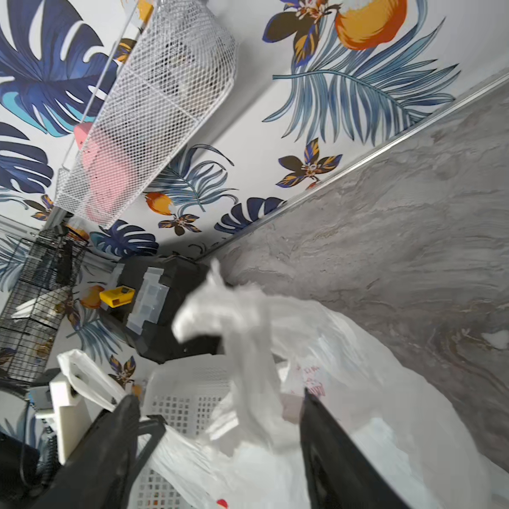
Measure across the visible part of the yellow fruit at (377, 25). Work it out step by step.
Physical size: about 8.8 cm
Edges: (335, 25), (402, 25)
Size in the image = 402 - 335 = 67 px
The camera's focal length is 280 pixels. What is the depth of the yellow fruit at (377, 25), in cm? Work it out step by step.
Depth = focal length * physical size / size in the image = 280 * 8.8 / 67 = 36.8 cm
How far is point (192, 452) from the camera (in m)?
0.290
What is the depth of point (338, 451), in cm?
6.8
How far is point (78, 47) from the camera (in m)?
0.424
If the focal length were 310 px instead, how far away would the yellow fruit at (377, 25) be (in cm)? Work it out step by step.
Depth = focal length * physical size / size in the image = 310 * 8.8 / 67 = 40.7 cm
